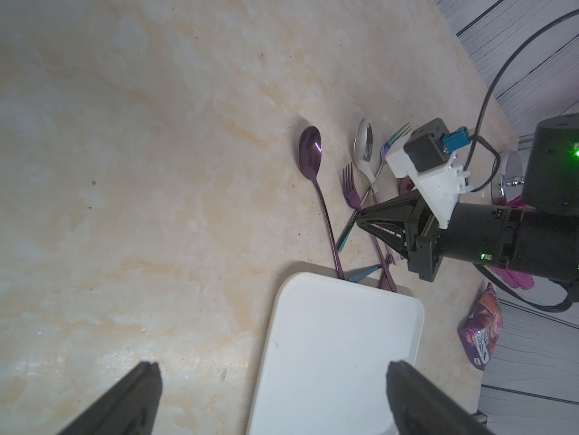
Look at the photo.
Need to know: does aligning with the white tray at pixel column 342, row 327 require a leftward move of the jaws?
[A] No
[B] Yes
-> [A]
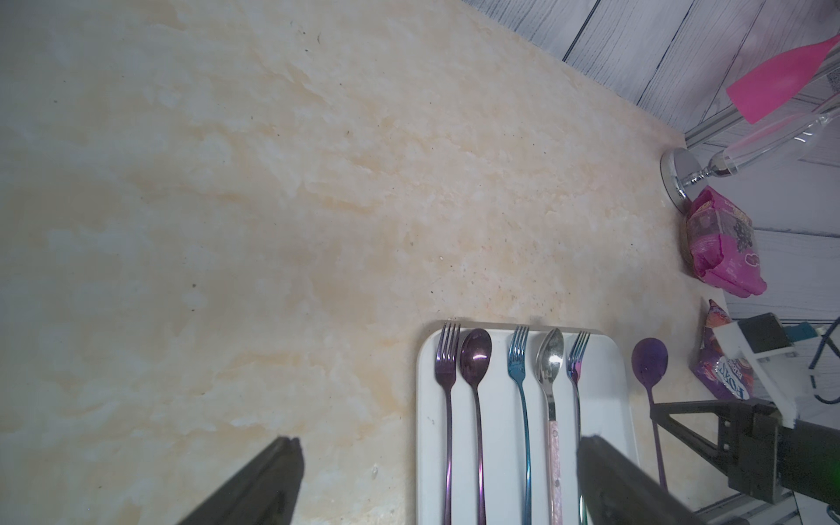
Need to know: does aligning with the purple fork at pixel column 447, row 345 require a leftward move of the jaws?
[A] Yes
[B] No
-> [B]
